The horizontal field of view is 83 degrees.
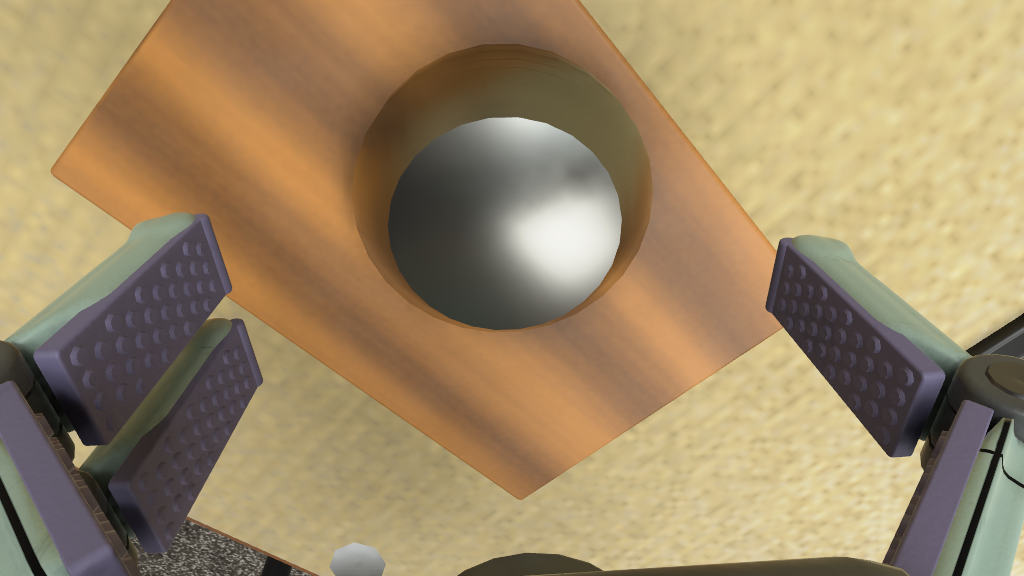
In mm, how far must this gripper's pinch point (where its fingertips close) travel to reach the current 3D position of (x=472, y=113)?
42

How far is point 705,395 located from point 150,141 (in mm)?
200

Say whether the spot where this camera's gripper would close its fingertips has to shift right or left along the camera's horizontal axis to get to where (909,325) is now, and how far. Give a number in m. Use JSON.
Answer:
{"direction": "right", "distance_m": 0.067}

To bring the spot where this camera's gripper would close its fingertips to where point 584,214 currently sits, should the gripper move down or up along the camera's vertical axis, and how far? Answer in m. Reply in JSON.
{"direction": "up", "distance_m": 0.018}

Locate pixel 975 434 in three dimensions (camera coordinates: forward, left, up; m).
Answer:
(0.077, -0.061, -0.019)

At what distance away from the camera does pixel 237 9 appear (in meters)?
0.15

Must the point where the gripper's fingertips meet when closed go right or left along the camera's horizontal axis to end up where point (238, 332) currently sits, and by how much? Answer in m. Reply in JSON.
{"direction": "left", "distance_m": 0.060}

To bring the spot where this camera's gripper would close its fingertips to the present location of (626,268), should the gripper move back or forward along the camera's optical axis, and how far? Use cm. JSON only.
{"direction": "forward", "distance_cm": 4.2}

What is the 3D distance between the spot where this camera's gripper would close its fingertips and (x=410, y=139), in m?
0.04

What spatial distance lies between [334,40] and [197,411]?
0.319ft

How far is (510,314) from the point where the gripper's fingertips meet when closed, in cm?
3.0

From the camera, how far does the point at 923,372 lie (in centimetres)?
8.8

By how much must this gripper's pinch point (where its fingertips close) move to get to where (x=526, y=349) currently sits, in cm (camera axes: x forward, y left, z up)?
(7.2, -0.6, -2.2)

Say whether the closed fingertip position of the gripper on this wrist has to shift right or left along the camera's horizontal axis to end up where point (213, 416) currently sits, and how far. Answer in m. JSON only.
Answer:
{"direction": "left", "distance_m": 0.059}

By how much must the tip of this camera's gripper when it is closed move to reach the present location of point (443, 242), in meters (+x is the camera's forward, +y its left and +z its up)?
(0.015, 0.016, 0.011)

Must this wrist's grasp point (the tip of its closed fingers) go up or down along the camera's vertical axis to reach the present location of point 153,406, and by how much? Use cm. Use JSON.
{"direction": "down", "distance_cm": 2.2}

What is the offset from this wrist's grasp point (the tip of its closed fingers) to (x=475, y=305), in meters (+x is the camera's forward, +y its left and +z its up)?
(0.027, 0.009, -0.005)

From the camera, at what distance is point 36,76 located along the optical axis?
154 millimetres

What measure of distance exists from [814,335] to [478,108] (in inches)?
3.46

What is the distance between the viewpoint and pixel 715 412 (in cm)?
22.5
